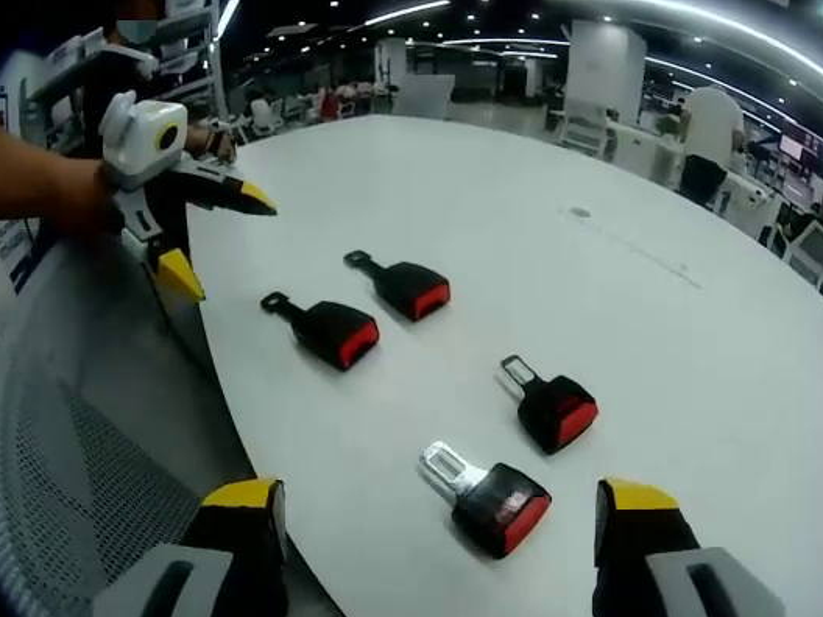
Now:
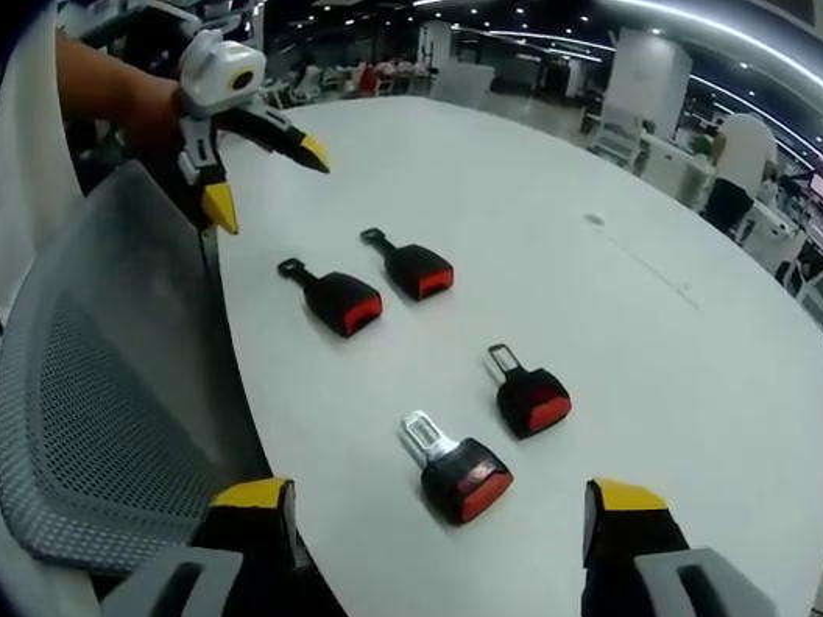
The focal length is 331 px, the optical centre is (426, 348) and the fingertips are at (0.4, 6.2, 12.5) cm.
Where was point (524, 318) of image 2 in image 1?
[530, 324]
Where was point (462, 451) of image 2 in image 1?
[492, 479]
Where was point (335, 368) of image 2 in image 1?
[339, 405]
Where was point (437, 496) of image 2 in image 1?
[474, 531]
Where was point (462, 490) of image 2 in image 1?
[501, 522]
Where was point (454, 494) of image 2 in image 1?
[492, 527]
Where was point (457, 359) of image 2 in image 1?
[469, 377]
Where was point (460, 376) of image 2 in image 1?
[475, 395]
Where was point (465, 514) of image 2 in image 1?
[507, 547]
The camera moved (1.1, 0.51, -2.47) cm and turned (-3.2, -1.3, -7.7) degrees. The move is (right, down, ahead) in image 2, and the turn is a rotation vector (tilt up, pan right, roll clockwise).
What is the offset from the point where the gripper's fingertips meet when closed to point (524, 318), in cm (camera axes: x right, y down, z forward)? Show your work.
In image 1: (530, 324)
Lens distortion: small
Without the rotation = (530, 324) rotated by (3.2, 1.3, 7.7) degrees = (542, 320)
Parallax in x = 542 - 524 = 18 px
Pixels from centre = 542 - 426 = 116 px
Depth = (focal length * move right - pixels from centre * move ahead) / parallax = (331 * 1.1 - 116 * (-2.47)) / 18 = (364.1 - (-286.52)) / 18 = 650.62 / 18 = 36.1 cm
Right of the camera ~ 11.0 cm
Down from the camera ~ -3.4 cm
From the fingertips = (right, down, depth) - fingertips = (11.0, -3.4, 36.1) - (0.4, 6.2, 12.5) = (10.6, -9.6, 23.6) cm
If I closed now, would that point be between the fingertips? no
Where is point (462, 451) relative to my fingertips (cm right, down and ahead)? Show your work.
In image 1: (492, 479)
Lens distortion: too large to triangulate
Depth ~ 22.1 cm
Right of the camera ~ 2.5 cm
Down from the camera ~ 7.1 cm
From the fingertips = (right, down, depth) - fingertips = (2.5, 7.1, 22.1) - (0.4, 6.2, 12.5) = (2.1, 0.9, 9.6) cm
If I closed now, would that point be between the fingertips? no
